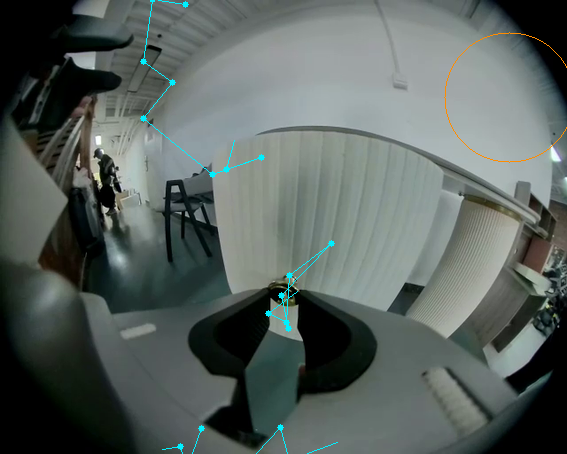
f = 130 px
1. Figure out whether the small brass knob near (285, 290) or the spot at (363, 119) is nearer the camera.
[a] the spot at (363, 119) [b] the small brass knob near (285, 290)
b
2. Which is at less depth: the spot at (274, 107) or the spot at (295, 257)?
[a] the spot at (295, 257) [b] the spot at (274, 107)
a
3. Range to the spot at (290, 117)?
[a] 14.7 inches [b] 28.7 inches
b
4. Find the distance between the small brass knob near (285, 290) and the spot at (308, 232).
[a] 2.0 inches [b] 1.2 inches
a
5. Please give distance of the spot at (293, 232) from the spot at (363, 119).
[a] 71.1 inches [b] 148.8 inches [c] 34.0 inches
c
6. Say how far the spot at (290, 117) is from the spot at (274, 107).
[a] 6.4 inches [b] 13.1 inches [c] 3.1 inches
a
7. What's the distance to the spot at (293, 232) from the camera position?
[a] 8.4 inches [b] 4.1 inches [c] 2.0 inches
b
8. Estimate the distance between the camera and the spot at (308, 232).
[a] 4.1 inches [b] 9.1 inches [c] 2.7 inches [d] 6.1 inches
a
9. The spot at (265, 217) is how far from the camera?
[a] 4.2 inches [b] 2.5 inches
a
